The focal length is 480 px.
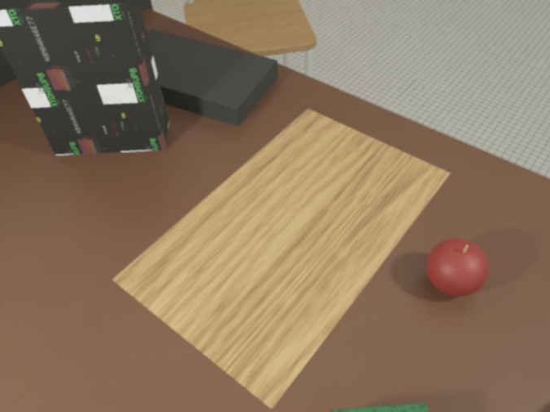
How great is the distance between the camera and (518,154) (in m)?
1.912

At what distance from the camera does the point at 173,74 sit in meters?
0.767

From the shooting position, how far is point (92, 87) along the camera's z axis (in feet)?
2.019

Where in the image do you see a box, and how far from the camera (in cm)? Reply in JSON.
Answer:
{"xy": [210, 77], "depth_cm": 76.1}

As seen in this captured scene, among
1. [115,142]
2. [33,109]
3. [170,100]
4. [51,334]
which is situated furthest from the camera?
[170,100]

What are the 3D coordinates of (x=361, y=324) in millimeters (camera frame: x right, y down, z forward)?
(93, 129, 518)

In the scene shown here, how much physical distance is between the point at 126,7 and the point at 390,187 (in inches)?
15.58

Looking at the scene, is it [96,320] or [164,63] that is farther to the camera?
[164,63]

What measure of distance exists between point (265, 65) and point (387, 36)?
6.378 ft

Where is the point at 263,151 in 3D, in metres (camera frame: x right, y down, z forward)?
(-0.016, -0.080, 0.697)

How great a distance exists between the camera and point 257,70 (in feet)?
2.524

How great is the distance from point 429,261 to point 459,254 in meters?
0.034

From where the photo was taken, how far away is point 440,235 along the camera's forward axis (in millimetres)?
594

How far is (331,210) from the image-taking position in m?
0.622

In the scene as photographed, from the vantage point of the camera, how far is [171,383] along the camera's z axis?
0.480 metres

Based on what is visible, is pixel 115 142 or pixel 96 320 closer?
pixel 96 320

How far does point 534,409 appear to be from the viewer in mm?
458

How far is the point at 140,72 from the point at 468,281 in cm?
45.8
